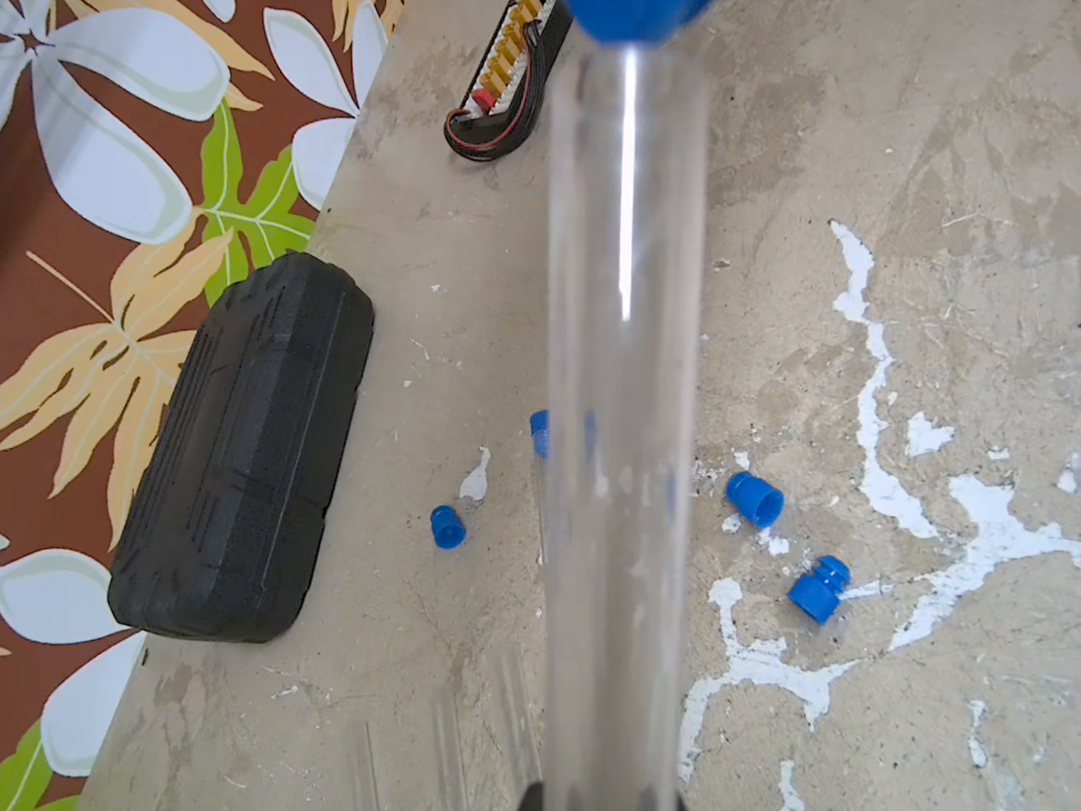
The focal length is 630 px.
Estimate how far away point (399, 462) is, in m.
0.40
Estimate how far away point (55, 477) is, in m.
0.47
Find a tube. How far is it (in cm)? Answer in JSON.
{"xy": [631, 94], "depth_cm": 5.3}
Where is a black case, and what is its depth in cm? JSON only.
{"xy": [215, 559], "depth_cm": 35.6}
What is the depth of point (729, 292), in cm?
30.1
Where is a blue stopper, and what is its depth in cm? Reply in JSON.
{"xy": [754, 497], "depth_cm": 24.4}
